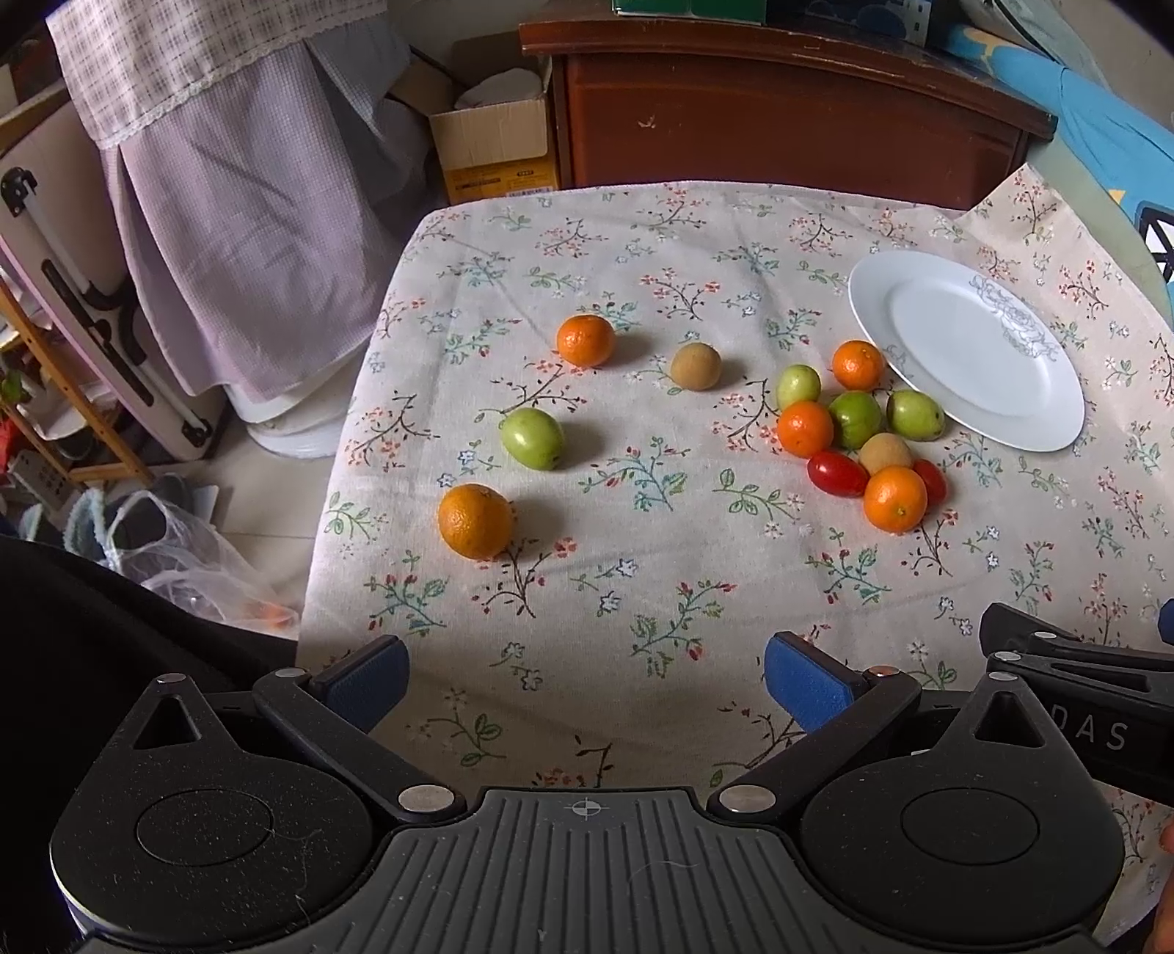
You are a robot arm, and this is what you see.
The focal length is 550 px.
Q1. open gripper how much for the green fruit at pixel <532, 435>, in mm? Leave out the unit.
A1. 34

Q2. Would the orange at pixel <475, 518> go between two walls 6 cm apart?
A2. Yes.

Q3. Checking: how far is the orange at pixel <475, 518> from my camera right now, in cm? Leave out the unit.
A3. 22.9

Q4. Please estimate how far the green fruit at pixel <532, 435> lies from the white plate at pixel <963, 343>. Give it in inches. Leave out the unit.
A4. 12.5

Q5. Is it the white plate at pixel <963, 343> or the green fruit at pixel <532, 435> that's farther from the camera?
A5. white plate

